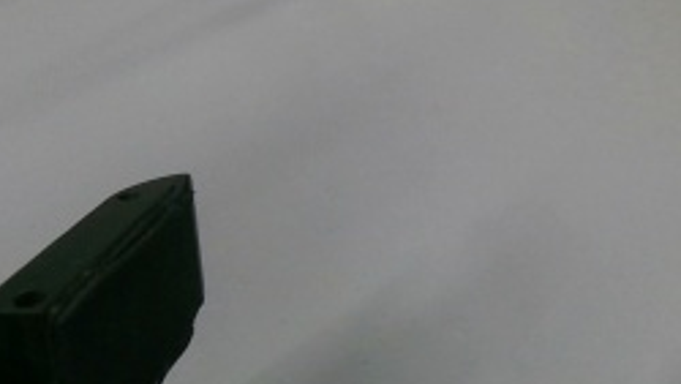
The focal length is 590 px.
Q: So how far away from us is the spot at pixel (557, 284) in this picture in mm?
A: 146mm
Q: The spot at pixel (611, 12): how much farther than the spot at pixel (306, 200) in mm?
A: 40mm
Q: From this vantage point, how far off is the spot at pixel (235, 137) in mm?
A: 179mm
Q: Who's closer to the camera, the spot at pixel (341, 72) or the spot at pixel (243, 200)?
A: the spot at pixel (243, 200)
Q: From this vantage point, how far off is the spot at pixel (434, 110) in mm?
A: 182mm
